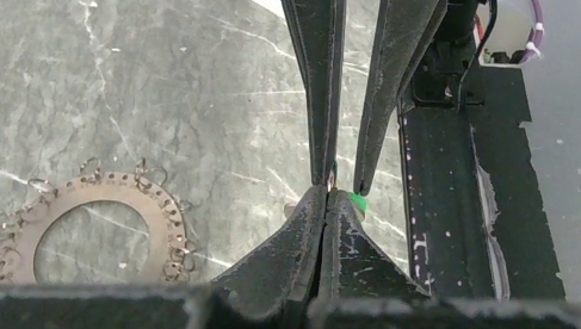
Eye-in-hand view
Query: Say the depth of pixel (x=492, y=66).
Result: ~499 millimetres
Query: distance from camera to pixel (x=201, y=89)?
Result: ~505 millimetres
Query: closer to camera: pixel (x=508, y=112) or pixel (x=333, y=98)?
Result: Pixel (x=333, y=98)
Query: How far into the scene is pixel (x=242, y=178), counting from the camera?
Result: ~455 millimetres
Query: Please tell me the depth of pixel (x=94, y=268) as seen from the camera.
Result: ~421 millimetres
